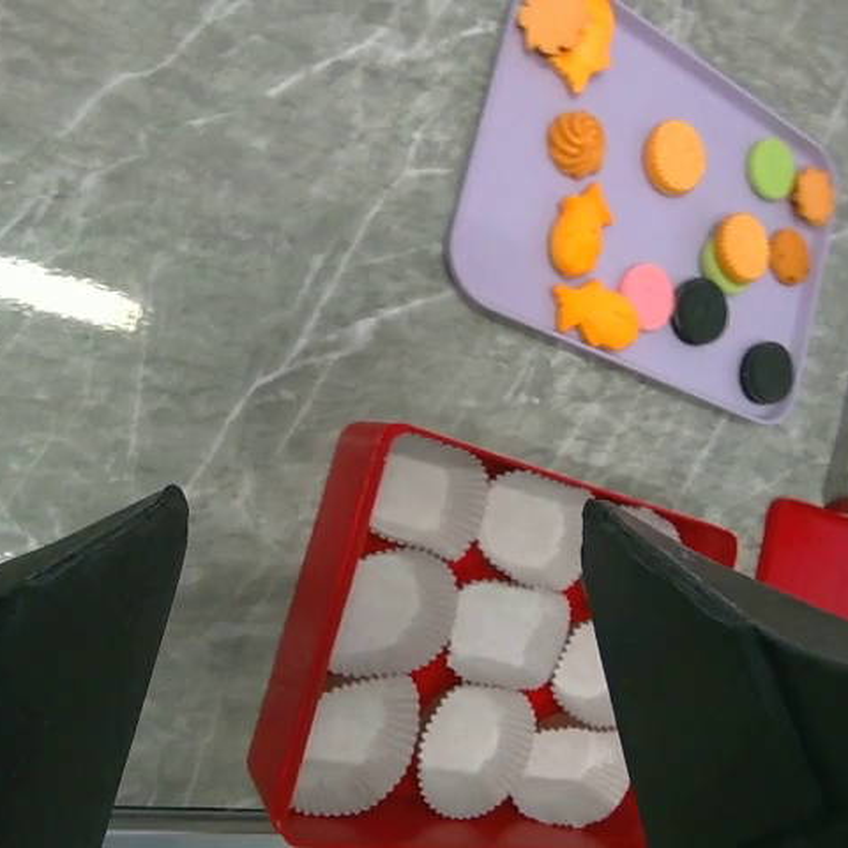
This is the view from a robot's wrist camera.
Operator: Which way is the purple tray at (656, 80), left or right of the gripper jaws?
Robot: Right, that's it.
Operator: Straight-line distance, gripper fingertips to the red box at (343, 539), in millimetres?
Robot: The fingertips are 186 mm from the red box at (343, 539).
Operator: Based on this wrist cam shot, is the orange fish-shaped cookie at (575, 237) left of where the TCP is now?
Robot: Nope.
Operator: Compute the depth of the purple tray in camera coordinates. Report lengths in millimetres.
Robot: Looks like 464 mm.
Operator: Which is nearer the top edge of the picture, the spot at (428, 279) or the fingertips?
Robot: The spot at (428, 279) is closer to the top edge than the fingertips.
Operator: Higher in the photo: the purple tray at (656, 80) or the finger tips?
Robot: In the photo, the purple tray at (656, 80) appears higher than the finger tips.
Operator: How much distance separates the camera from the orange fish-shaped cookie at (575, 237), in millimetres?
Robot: 423 mm or so.
